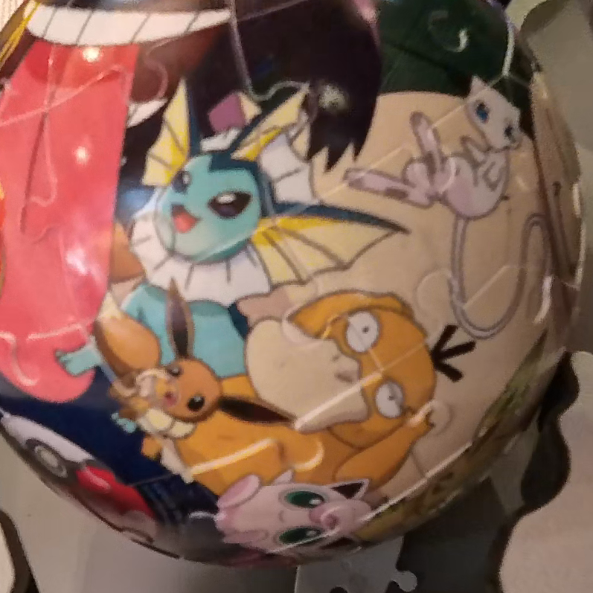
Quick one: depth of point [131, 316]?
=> About 8 centimetres from the camera.
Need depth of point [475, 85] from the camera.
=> About 9 centimetres from the camera.
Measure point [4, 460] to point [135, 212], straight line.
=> Close to 16 centimetres.
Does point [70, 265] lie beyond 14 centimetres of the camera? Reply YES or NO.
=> NO
